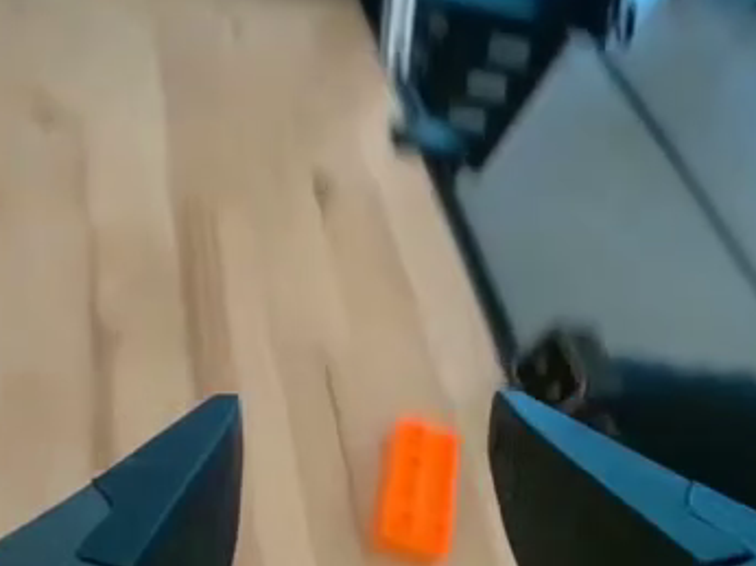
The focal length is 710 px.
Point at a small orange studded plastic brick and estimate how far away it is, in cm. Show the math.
Position in the image: (414, 521)
Opposite edges: (408, 557), (430, 425)
Apparent size = √((430 - 408)² + (557 - 425)²) = 134 px
Actual size ≈ 6.5 cm
Distance = focal length · actual size / apparent size = 710 · 6.5 / 134 = 34.4 cm
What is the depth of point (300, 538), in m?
0.317
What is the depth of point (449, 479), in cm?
34.2
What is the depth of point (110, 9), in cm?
51.2
